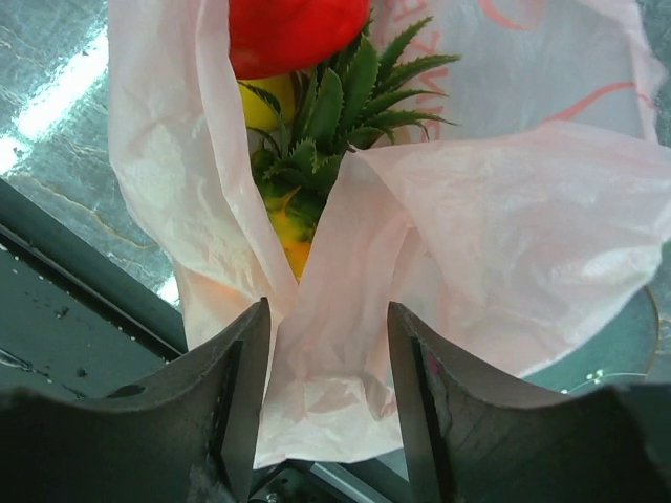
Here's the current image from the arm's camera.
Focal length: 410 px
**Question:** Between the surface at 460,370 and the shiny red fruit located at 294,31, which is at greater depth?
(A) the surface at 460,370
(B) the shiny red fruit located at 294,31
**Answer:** (B)

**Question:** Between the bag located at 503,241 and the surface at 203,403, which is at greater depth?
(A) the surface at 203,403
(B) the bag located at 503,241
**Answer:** (B)

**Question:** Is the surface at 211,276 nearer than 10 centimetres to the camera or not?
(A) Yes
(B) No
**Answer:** (B)

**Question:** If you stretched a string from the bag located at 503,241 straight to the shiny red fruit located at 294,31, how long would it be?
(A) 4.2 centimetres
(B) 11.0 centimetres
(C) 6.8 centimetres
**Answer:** (B)

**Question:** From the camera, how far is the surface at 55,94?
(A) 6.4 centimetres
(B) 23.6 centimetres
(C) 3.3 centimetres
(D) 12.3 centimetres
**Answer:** (B)

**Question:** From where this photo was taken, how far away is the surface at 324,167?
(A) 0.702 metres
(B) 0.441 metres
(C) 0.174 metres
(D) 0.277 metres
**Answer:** (C)

